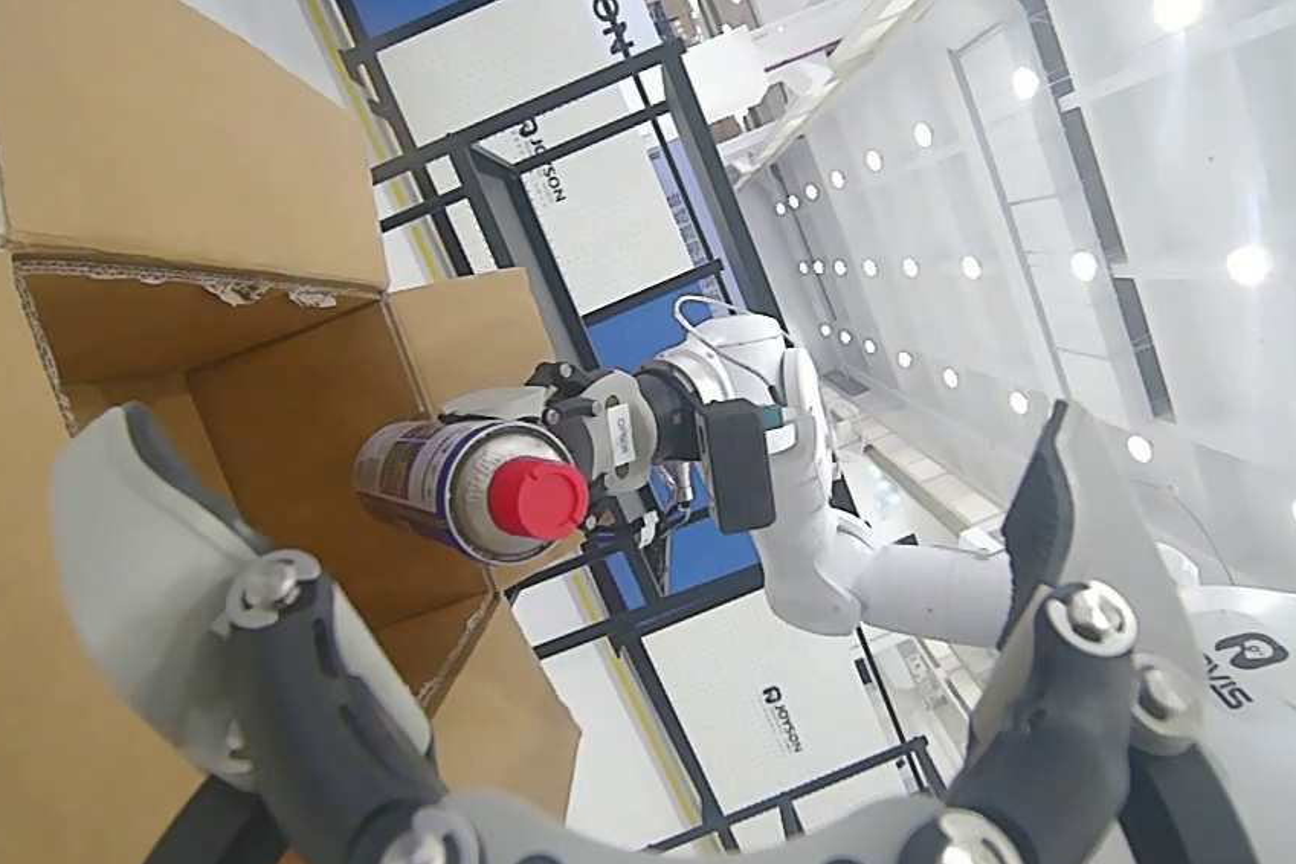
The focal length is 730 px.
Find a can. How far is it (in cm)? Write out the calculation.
Location: (498, 490)
Endpoints: (471, 420), (471, 556)
Size in the image = 556 - 420 = 136 px
Real size: about 5.7 cm
Depth = focal length * real size / size in the image = 730 * 5.7 / 136 = 30.6 cm
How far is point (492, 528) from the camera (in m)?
0.302
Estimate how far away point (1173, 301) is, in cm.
472.6
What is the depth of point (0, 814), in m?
0.142
